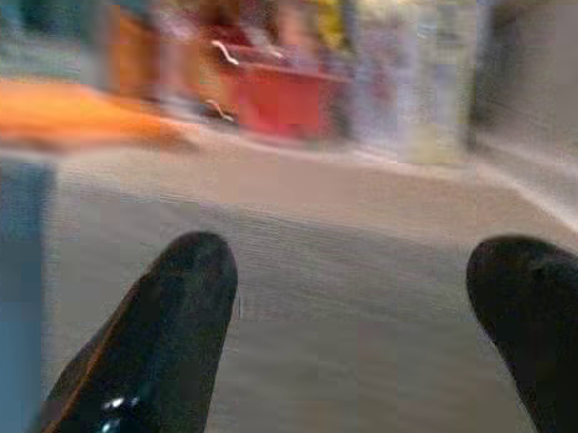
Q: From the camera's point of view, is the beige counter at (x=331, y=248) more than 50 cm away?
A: no
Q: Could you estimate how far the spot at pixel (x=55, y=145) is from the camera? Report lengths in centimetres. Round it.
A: 32 cm
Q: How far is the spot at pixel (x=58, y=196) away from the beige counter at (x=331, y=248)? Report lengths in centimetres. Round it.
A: 14 cm
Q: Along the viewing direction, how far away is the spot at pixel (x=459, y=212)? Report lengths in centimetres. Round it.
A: 30 cm
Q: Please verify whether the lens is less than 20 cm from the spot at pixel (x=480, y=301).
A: yes
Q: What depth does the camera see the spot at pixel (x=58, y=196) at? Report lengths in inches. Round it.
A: 10 in
